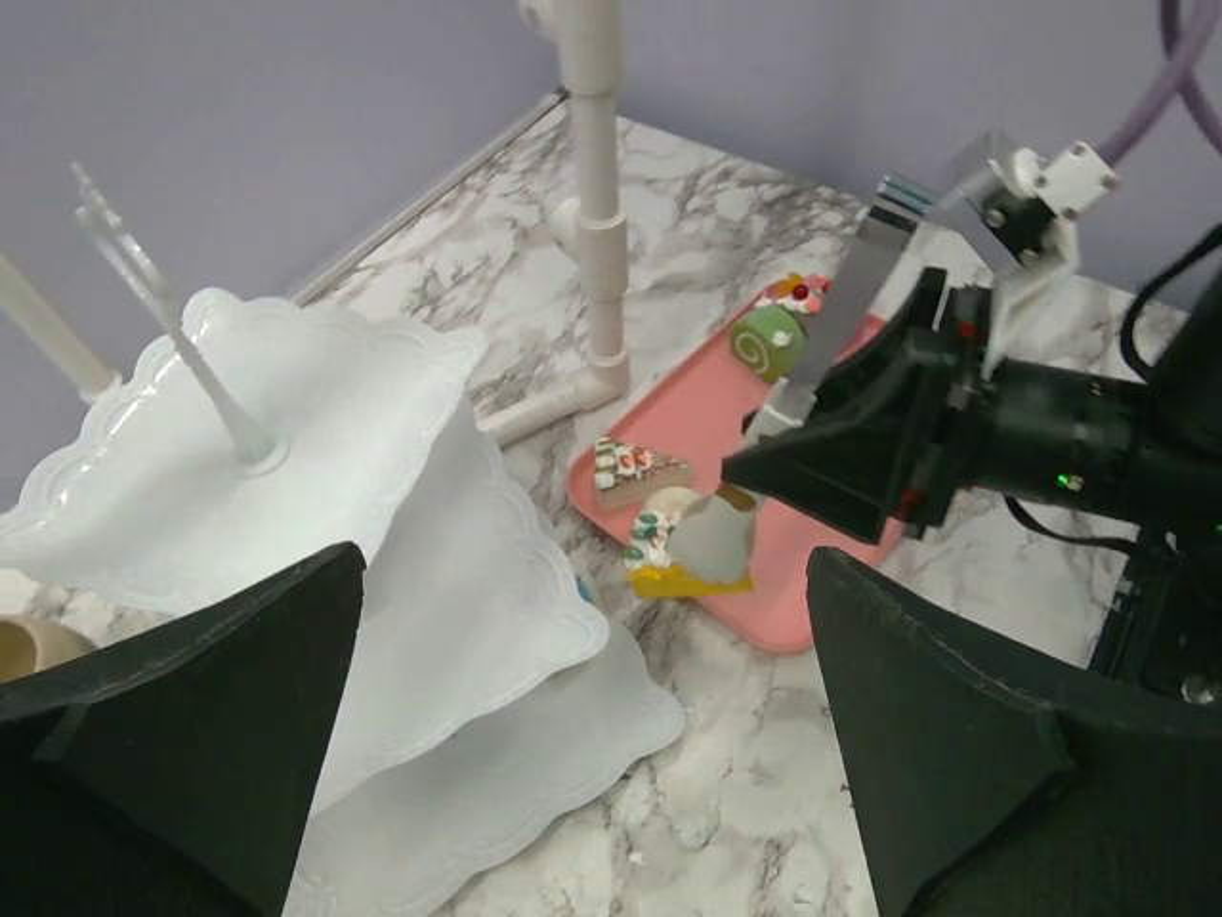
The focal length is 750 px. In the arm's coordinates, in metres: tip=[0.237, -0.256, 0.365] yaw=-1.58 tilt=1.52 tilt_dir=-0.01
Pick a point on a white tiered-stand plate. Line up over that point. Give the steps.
White tiered-stand plate: pixel (142, 514)
Spot straight below the gripper: (641, 868)
Offset right in the image ≈ -0.175 m
Offset up in the image ≈ 0.077 m
Image right, in the arm's axes = (cos(yaw), sin(yaw)) = (cos(-1.58), sin(-1.58)) = (-0.009, -1.000)
Image up, in the arm's axes = (-sin(yaw), cos(yaw)) = (1.000, -0.009)
Move = offset right × image right + offset up × image up = -0.175 × (-0.009, -1.000) + 0.077 × (1.000, -0.009) = (0.079, 0.174) m
New position = tip + move = (0.237, -0.256) + (0.079, 0.174) = (0.316, -0.082) m
Distance to move = √(0.079² + 0.174²) = 0.191 m
Already lined up (within 0.02 m)? 0.191 ≥ 0.02, so no
